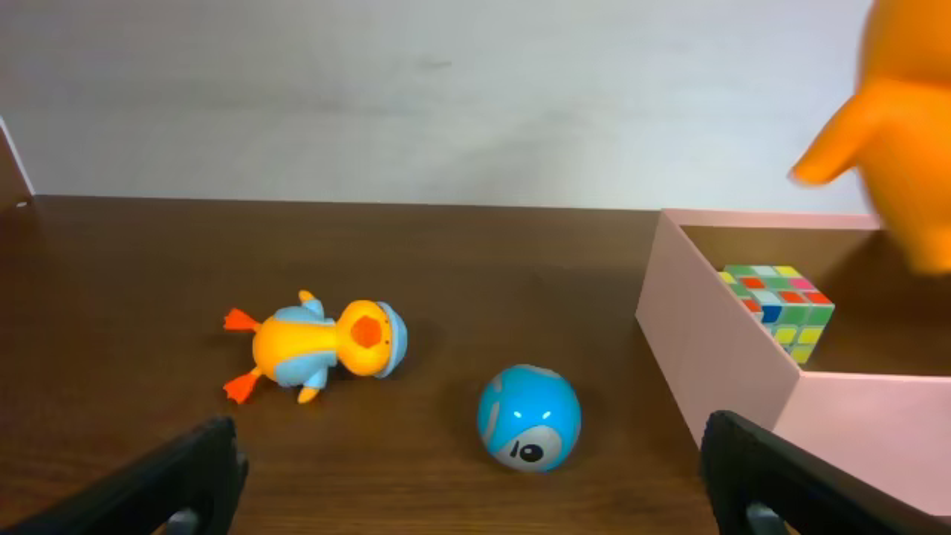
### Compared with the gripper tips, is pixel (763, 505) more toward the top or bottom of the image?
Pixel (763, 505) is nearer the bottom of the image than the gripper tips.

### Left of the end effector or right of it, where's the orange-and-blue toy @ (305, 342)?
Left.

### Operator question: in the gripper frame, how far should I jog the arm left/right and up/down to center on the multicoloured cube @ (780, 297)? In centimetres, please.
In gripper coordinates, pointing the fingers straight at the multicoloured cube @ (780, 297) calls for a shift of 21.9 centimetres to the right and 9.9 centimetres down.

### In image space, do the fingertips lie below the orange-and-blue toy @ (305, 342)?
Yes.

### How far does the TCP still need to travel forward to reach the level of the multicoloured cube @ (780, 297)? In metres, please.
Roughly 0.231 metres ahead of the tips.

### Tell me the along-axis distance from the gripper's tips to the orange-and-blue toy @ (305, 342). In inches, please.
That'd be 7.4 inches.

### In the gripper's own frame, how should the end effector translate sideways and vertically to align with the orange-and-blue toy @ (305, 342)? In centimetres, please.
Move 11.1 centimetres to the left and 10.8 centimetres down.

